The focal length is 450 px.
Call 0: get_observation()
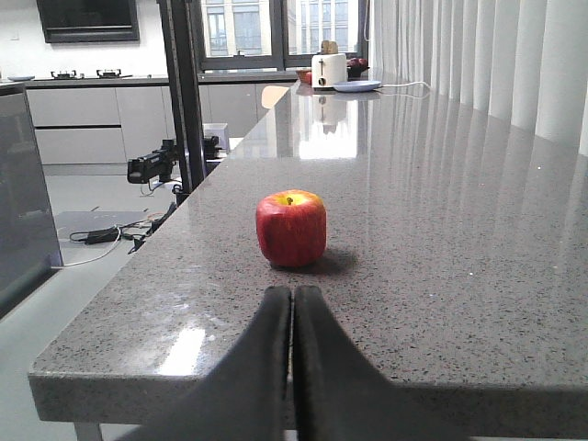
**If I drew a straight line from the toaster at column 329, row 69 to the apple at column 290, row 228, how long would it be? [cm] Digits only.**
188.9

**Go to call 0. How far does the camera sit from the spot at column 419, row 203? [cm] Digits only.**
60.4

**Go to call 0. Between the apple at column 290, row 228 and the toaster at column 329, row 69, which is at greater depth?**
toaster

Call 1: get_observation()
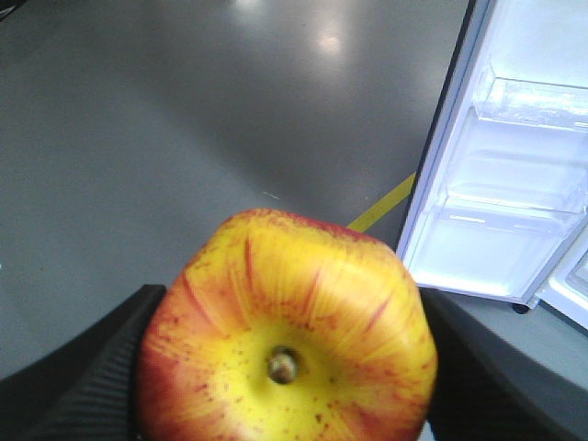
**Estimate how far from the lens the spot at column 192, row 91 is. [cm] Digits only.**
205.7

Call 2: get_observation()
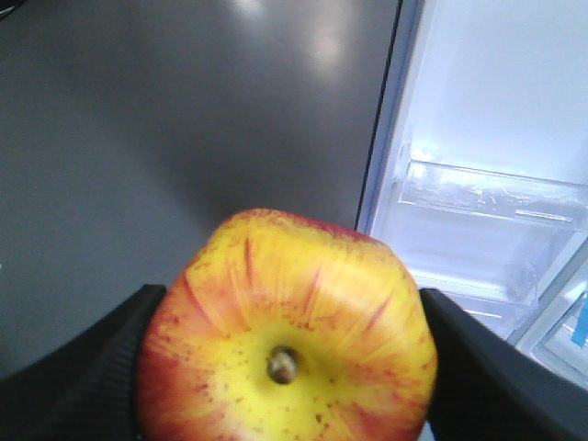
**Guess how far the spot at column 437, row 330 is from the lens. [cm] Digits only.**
10.5

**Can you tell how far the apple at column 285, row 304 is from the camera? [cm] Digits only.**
9.4

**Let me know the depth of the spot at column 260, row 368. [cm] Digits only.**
9.5

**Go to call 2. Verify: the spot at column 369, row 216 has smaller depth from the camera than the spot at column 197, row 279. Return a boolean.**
false

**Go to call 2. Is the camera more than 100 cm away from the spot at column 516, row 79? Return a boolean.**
false

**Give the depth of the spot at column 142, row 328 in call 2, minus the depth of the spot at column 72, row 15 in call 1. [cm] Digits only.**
-243.9

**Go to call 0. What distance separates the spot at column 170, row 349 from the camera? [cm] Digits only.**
32.2

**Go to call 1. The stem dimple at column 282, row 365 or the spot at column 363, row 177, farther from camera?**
spot at column 363, row 177

